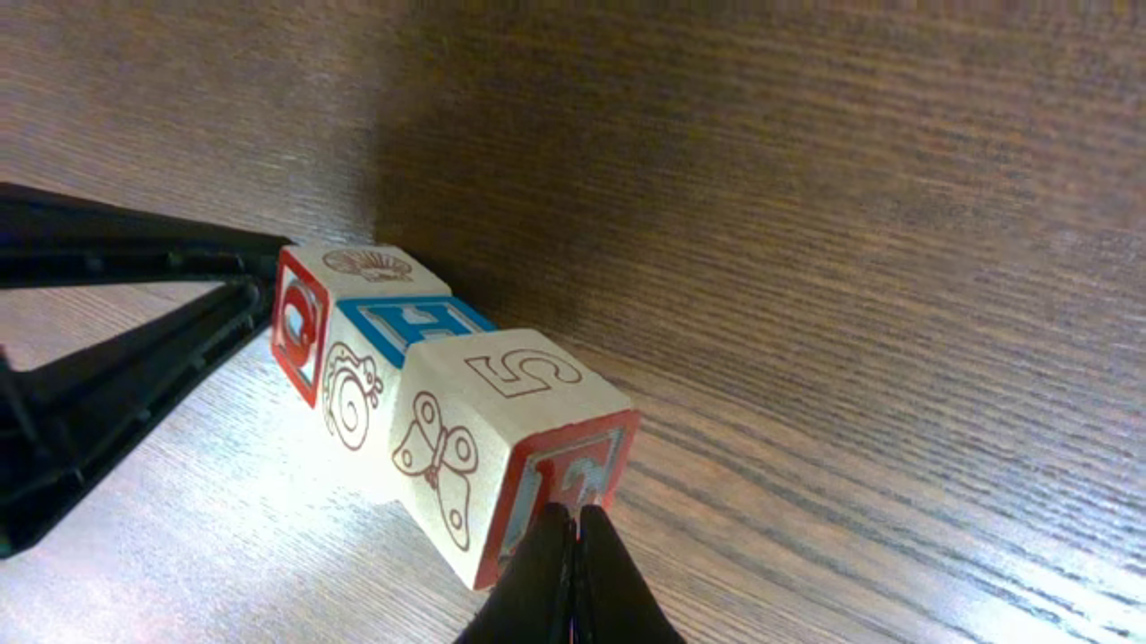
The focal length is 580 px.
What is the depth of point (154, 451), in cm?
23.2
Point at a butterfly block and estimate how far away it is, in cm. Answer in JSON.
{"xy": [514, 423], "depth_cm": 9.1}
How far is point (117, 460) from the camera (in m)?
0.120
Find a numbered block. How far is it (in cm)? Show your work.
Position in the image: (328, 276)
Endpoints: (272, 349), (395, 247)
Apparent span = sqrt((395 - 272)^2 + (349 - 247)^2) = 160 px
True span ≈ 3.9 cm
Distance from the camera = focal length * true span / apparent span = 580 * 3.9 / 160 = 14.1 cm
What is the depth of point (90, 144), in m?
0.207
